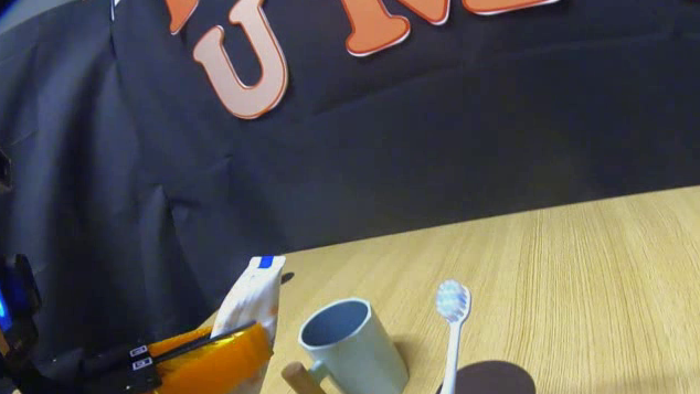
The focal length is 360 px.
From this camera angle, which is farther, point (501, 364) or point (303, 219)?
point (303, 219)

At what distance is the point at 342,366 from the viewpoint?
0.251 m

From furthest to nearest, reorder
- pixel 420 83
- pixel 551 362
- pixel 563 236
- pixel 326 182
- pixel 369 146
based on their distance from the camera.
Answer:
1. pixel 326 182
2. pixel 369 146
3. pixel 420 83
4. pixel 563 236
5. pixel 551 362

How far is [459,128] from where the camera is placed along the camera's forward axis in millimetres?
553

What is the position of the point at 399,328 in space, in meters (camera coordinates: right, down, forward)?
(0.052, 0.167, 0.372)

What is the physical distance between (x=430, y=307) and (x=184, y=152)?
34.76 inches

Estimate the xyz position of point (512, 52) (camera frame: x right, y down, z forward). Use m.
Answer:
(0.222, -0.257, 0.450)

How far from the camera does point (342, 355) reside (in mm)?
249

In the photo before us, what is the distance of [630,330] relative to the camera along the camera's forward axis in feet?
0.672

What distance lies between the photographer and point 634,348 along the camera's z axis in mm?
186

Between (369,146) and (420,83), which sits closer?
(420,83)

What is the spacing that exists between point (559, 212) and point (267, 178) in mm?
622

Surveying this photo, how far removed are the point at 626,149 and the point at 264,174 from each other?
2.403 feet

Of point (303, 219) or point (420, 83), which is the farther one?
point (303, 219)

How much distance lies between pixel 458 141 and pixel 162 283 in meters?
0.968

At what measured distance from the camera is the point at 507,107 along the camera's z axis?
0.494m

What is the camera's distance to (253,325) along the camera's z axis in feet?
0.722

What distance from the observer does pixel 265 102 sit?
0.747m

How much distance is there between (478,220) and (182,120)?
854mm

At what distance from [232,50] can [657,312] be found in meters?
0.923

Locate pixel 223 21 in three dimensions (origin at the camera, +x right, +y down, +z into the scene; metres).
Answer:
(-0.332, -0.490, 0.720)

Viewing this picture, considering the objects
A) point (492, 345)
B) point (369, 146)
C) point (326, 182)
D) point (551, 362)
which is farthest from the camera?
point (326, 182)

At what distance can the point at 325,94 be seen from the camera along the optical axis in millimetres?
659
